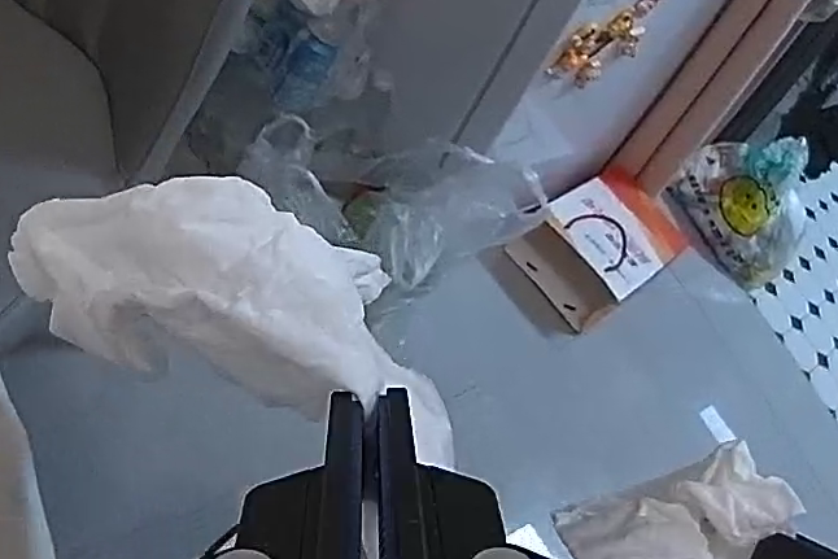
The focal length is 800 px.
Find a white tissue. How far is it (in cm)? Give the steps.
Location: (199, 263)
Endpoints: (224, 373), (277, 211)
Size in the image = sqrt((277 - 224)^2 + (373 - 211)^2) = 170 px
True size: about 3.2 cm
Depth = focal length * true size / size in the image = 800 * 3.2 / 170 = 15.1 cm
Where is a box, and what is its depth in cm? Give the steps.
Location: (602, 240)
Endpoints: (558, 199), (634, 288)
Size in the image = sqrt((634 - 558)^2 + (288 - 199)^2) = 117 px
True size: about 19.4 cm
Depth = focal length * true size / size in the image = 800 * 19.4 / 117 = 132.6 cm
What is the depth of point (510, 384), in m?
1.165
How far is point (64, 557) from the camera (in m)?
0.785
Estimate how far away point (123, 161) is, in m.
0.607
